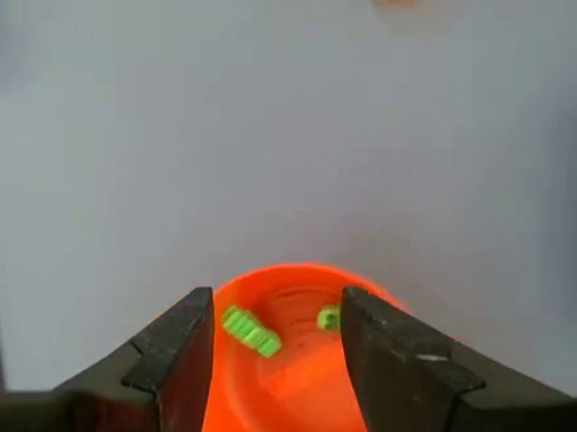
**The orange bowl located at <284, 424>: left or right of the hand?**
That's right.

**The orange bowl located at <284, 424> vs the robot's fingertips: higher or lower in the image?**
The orange bowl located at <284, 424> is lower in the image.

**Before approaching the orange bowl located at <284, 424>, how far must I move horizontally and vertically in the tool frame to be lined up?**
It's 13 mm right and 117 mm down in the gripper's frame.

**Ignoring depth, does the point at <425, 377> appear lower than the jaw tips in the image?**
Yes.

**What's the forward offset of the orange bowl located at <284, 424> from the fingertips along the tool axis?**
Still 79 mm.

